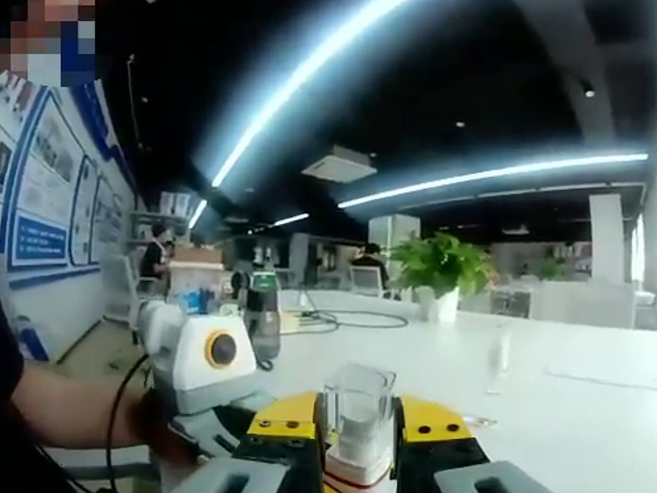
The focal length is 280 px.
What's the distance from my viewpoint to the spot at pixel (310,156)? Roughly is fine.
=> 4.1 metres
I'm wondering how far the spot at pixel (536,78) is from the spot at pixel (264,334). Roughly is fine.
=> 2.9 metres
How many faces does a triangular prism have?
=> five
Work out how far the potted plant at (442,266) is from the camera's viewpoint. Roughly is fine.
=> 0.8 metres
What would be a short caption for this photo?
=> Gripper holding a clear container in an office
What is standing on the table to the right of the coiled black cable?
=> a leafy green plant in a white pot
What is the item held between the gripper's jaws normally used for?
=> holding liquids or small contents
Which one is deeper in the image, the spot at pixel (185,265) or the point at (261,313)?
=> the spot at pixel (185,265)
